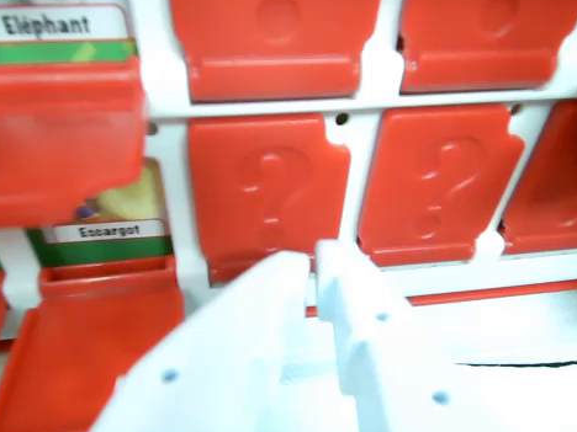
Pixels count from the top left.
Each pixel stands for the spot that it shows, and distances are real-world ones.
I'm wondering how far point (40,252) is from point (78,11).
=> 5.0 centimeters.
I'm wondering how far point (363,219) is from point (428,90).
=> 2.8 centimeters.
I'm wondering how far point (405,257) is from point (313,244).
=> 2.1 centimeters.
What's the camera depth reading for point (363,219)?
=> 8.5 centimeters.
